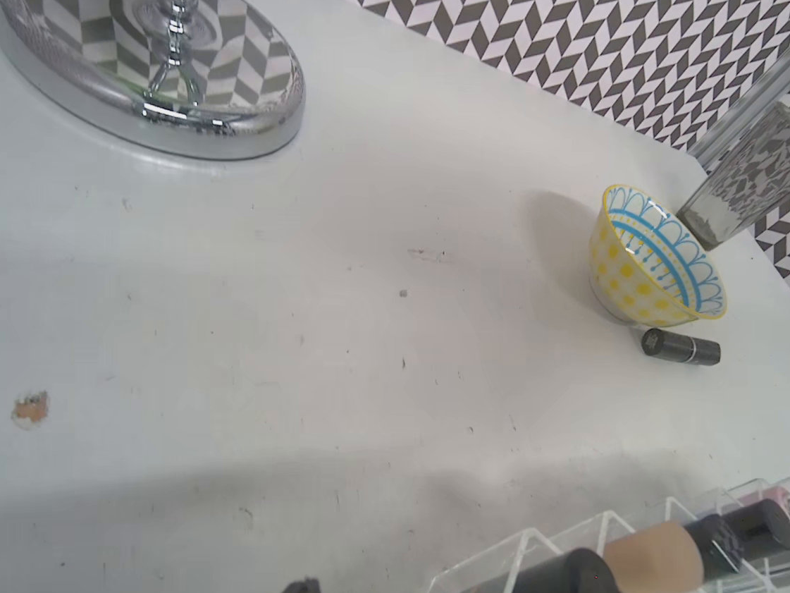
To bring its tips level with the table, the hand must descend 0.09 m.
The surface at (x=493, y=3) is 0.05 m above the table.
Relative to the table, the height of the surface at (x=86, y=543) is 0.00 m.
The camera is 0.19 m above the table.
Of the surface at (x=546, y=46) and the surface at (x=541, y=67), the surface at (x=546, y=46) is higher.
